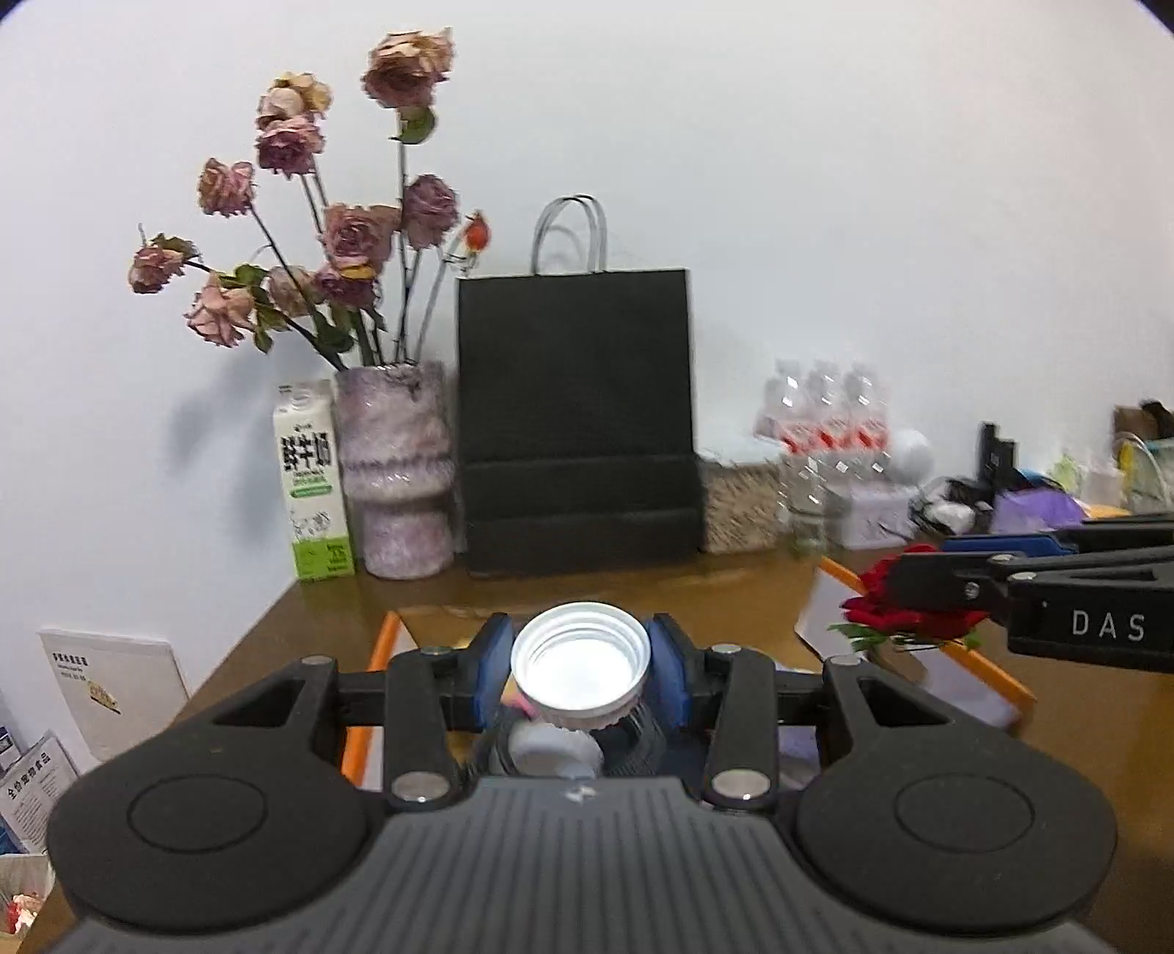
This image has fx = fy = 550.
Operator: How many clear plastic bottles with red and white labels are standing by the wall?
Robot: There are three bottles.
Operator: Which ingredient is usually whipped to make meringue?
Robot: Egg whites
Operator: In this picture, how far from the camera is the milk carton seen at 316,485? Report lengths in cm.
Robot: 58.7 cm.
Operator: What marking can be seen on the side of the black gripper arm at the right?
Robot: The white letters DAS
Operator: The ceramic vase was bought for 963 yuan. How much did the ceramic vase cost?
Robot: The ceramic vase cost 963 yuan.
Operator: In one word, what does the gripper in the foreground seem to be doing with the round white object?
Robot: Holding
